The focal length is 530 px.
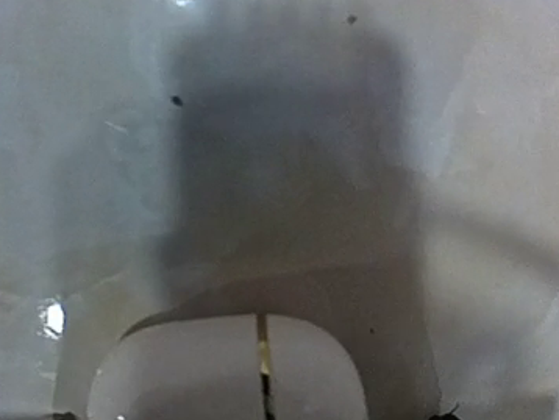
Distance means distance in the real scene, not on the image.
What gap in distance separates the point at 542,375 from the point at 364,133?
0.216 feet

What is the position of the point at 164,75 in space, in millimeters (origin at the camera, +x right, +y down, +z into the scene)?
(-17, -20, 78)

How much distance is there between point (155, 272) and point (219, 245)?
12mm

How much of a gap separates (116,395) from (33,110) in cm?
4.6

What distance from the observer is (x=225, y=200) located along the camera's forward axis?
0.084m

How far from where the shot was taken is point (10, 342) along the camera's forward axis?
0.290 ft

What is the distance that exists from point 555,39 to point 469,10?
18mm

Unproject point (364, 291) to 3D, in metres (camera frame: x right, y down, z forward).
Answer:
(0.015, 0.014, 0.091)

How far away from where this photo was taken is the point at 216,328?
0.077 metres

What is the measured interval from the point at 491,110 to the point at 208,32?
0.048 m

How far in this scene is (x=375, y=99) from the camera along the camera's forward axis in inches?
3.23

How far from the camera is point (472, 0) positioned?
0.259ft

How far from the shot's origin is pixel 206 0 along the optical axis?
7.6cm

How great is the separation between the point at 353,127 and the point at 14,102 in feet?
0.179

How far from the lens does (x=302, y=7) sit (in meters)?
0.077

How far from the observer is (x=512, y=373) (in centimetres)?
9.9

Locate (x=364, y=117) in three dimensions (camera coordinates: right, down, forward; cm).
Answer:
(1.4, -1.4, 8.3)

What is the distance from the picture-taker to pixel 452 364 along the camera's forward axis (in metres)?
0.097
